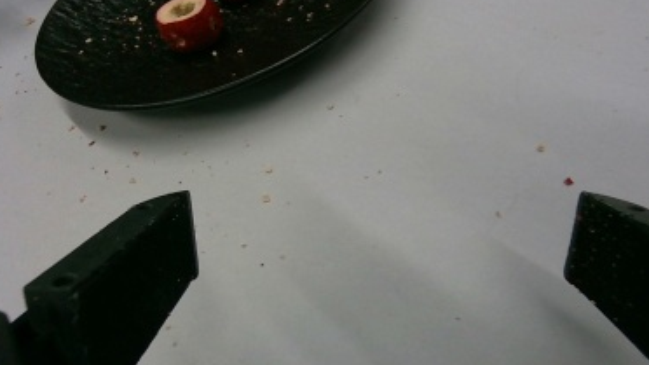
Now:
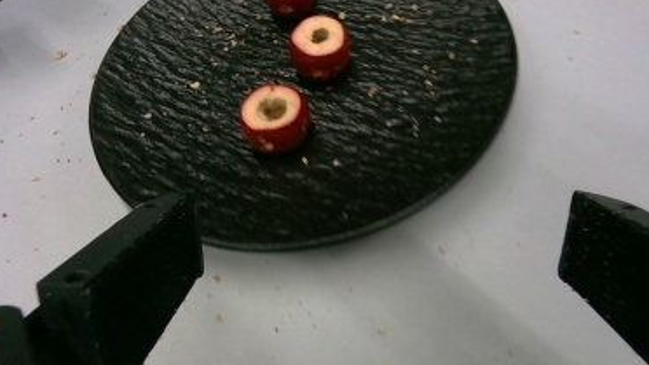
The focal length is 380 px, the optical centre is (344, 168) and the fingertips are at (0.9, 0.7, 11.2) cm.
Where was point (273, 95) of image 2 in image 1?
[185, 0]
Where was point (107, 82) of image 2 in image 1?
[55, 19]
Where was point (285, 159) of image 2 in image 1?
[198, 55]
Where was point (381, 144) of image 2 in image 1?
[279, 33]
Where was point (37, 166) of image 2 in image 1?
out of view
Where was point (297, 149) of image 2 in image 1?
[210, 47]
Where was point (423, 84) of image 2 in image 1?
out of view
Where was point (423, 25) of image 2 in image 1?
out of view
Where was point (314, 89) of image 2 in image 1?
[234, 8]
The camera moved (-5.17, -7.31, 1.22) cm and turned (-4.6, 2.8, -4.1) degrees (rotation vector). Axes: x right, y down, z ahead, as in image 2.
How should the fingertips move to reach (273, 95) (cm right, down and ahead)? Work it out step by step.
Match in image 1: (185, 0)
Lens distortion: small
With the camera's turn undone = (185, 0) rotated by (4.6, -2.8, 4.1) degrees = (170, -55)
Disparity in y = -55 - 95 = -150 px
Pixels from centre = -55 - 168 = -223 px
Depth = (focal length * move down - pixels from centre * move ahead) / disparity = (380 * (-7.31) - (-223) * 1.22) / (-150) = (-2777.8 - (-272.06)) / (-150) = -2505.74 / (-150) = 16.7 cm
Right of the camera = (x - centre x) * depth / focal length = (273 - 344) * 16.7 / 380 = -3.1 cm
Down from the camera = (y - centre y) * depth / focal length = (95 - 168) * 16.7 / 380 = -3.2 cm
From the fingertips = (right, down, depth) - fingertips = (-3.1, -3.2, 16.7) - (0.9, 0.7, 11.2) = (-4.0, -3.9, 5.5) cm
Between the fingers? no
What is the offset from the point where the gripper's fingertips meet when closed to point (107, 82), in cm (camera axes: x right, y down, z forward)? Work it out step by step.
Match in image 1: (55, 19)
Lens distortion: small
With the camera's turn undone = (55, 19) rotated by (4.6, -2.8, 4.1) degrees = (26, -47)
Disparity in y = -47 - 82 = -129 px
Pixels from centre = -47 - 168 = -215 px
Depth = (focal length * move down - pixels from centre * move ahead) / disparity = (380 * (-7.31) - (-215) * 1.22) / (-129) = (-2777.8 - (-262.3)) / (-129) = -2515.5 / (-129) = 19.5 cm
Right of the camera = (x - centre x) * depth / focal length = (107 - 344) * 19.5 / 380 = -12.2 cm
Down from the camera = (y - centre y) * depth / focal length = (82 - 168) * 19.5 / 380 = -4.4 cm
From the fingertips = (right, down, depth) - fingertips = (-12.2, -4.4, 19.5) - (0.9, 0.7, 11.2) = (-13.1, -5.1, 8.3) cm
Between the fingers? no
